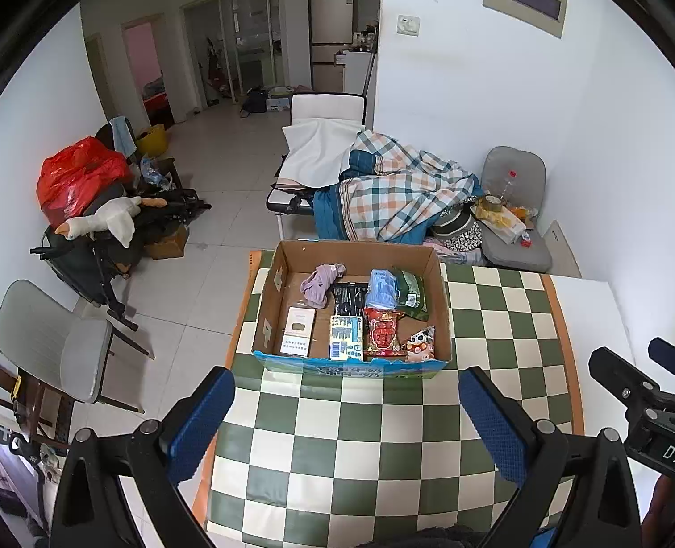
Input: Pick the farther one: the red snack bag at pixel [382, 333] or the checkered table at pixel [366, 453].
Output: The red snack bag
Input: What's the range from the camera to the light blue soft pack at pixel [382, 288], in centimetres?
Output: Approximately 58.3 cm
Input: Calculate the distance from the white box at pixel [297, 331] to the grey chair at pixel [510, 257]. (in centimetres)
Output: Approximately 107.0 cm
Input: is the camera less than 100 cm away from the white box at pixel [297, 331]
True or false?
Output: True
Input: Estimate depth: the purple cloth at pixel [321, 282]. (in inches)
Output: Approximately 23.5 in
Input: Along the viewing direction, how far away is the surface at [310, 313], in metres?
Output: Approximately 0.582 m
